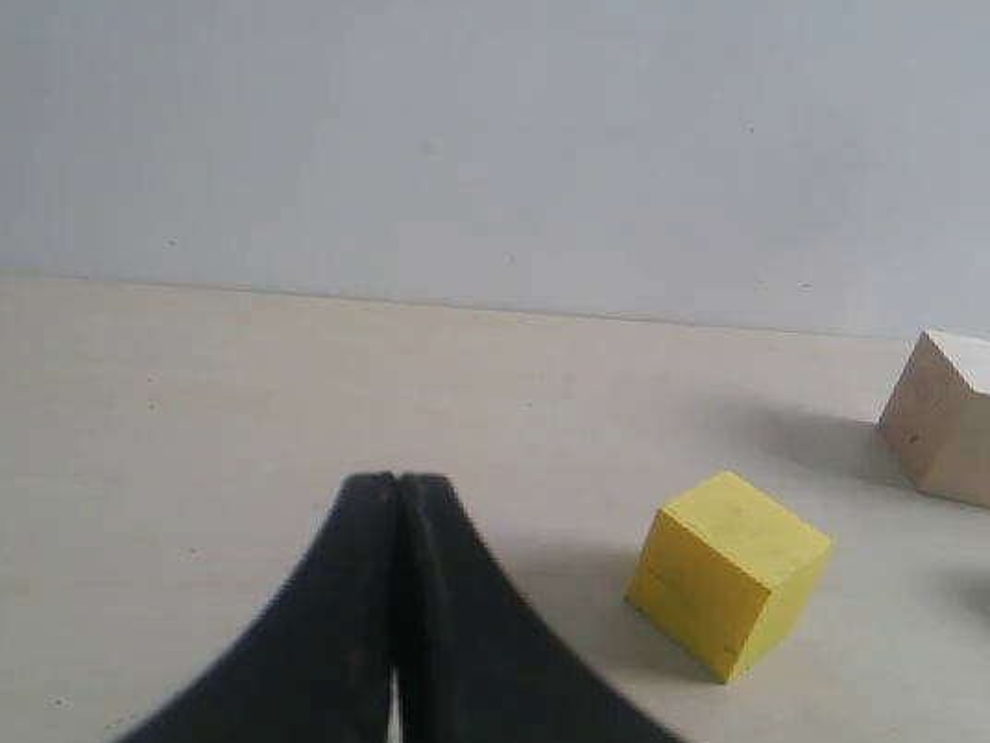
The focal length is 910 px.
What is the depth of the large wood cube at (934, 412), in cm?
57.9
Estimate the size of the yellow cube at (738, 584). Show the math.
Actual size ≈ 8.8 cm
Endpoints: (651, 525), (795, 624)
Size in the image = √((795 − 651)² + (624 − 525)²) = 175 px
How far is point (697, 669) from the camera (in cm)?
42.3
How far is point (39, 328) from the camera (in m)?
0.587
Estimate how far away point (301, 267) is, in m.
0.668
